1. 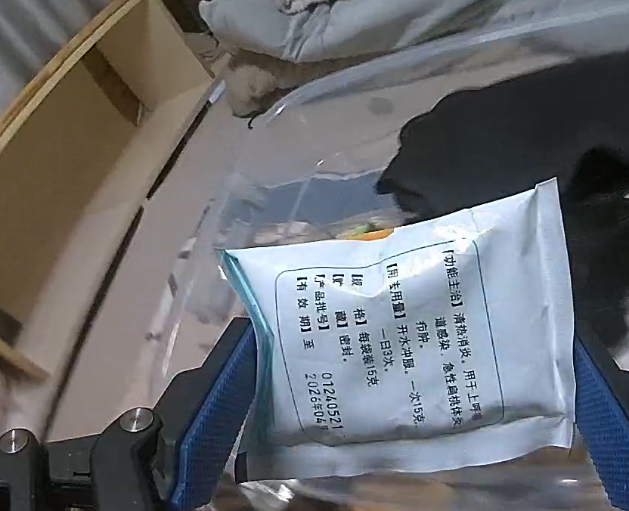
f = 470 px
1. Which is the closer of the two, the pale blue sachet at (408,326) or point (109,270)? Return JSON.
{"result": "pale blue sachet at (408,326)"}
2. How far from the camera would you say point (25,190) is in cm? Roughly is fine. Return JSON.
{"result_cm": 83}
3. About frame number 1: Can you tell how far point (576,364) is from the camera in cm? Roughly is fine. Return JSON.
{"result_cm": 9}
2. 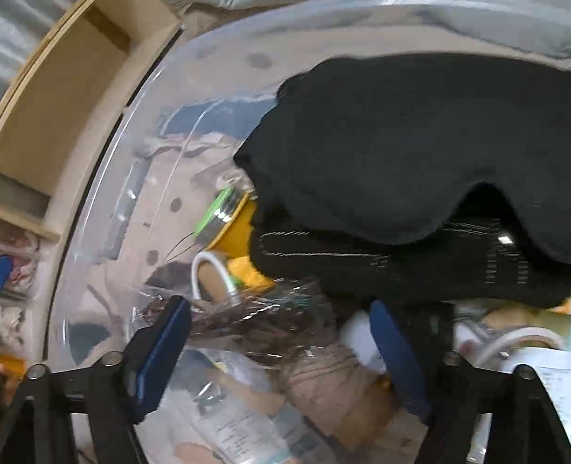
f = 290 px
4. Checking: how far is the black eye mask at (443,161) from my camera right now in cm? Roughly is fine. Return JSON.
{"result_cm": 11}
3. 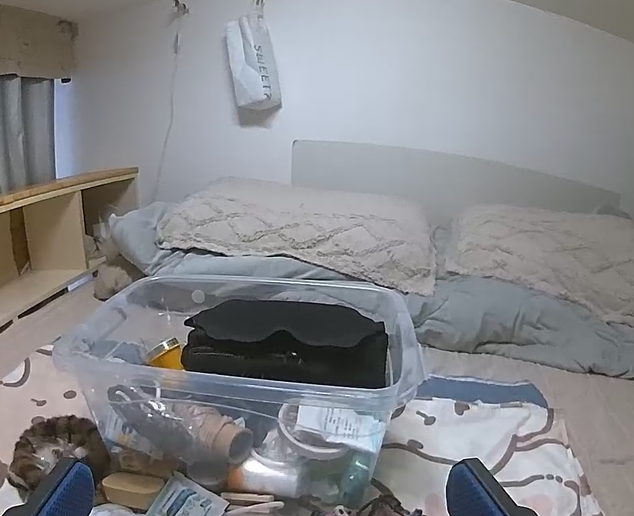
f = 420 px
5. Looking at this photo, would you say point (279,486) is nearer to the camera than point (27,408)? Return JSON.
{"result": true}
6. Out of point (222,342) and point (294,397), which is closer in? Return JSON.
{"result": "point (294,397)"}
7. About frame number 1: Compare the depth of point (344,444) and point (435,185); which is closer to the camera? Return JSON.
{"result": "point (344,444)"}
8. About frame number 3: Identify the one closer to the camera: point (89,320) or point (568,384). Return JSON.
{"result": "point (89,320)"}
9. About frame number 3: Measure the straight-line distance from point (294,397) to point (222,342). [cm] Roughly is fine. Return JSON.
{"result_cm": 18}
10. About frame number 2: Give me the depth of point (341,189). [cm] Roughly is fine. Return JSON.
{"result_cm": 13}
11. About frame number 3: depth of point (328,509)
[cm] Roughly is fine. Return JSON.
{"result_cm": 39}
